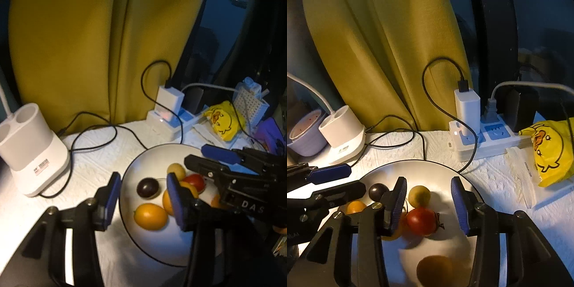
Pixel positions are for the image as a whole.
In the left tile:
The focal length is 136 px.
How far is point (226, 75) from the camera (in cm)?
43.9
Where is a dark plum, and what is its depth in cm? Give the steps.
Pixel: (147, 188)
Edges: (136, 191), (159, 184)
Span in the image = sqrt((159 - 136)**2 + (191 - 184)**2) = 24 px
Real span ~ 2.8 cm
Depth = focal length * real span / span in the image = 136 * 2.8 / 24 = 15.9 cm
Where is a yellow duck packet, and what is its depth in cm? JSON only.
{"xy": [224, 124], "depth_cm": 24.9}
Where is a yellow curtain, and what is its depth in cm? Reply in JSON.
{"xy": [99, 55], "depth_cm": 13.7}
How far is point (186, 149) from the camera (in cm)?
21.1
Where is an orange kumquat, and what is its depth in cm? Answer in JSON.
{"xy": [150, 217], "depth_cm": 12.3}
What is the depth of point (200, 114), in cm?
29.7
